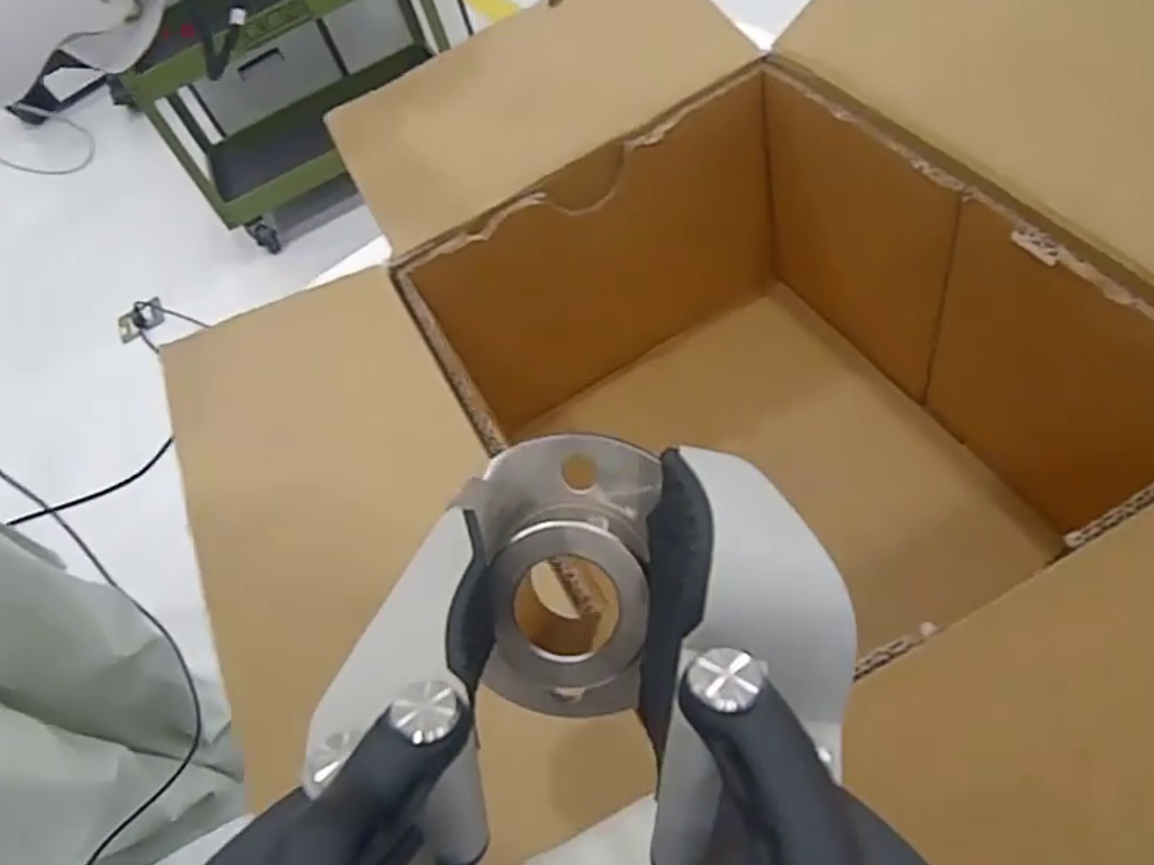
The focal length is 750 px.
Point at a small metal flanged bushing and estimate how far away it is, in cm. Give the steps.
Location: (559, 500)
Edges: (560, 436), (560, 714)
Size in the image = 714 - 436 = 278 px
Real size ≈ 4.9 cm
Depth = focal length × real size / size in the image = 750 × 4.9 / 278 = 13.2 cm
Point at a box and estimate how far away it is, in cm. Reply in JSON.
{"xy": [1025, 259], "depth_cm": 28.3}
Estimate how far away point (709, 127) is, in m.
0.391
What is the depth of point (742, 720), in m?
0.081
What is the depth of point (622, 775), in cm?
22.9
